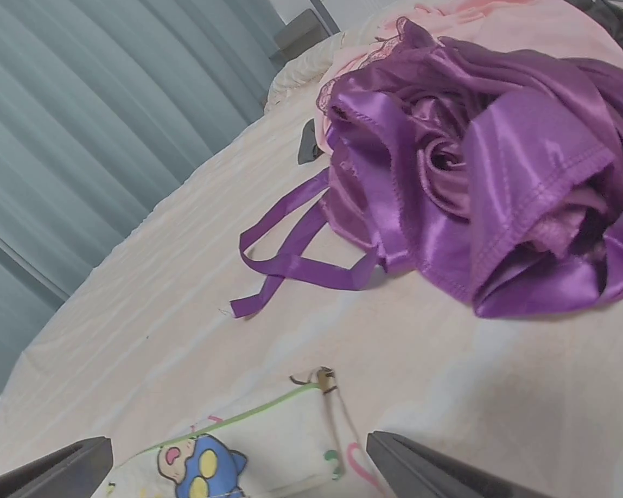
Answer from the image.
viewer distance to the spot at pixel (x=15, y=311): 865 mm
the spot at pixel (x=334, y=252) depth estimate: 201 mm
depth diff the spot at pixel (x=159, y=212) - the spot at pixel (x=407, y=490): 709 mm
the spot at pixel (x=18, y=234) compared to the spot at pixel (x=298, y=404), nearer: The spot at pixel (x=298, y=404)
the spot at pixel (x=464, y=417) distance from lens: 92 mm
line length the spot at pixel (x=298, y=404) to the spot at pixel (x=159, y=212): 814 mm
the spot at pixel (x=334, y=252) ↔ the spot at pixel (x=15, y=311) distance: 1623 mm
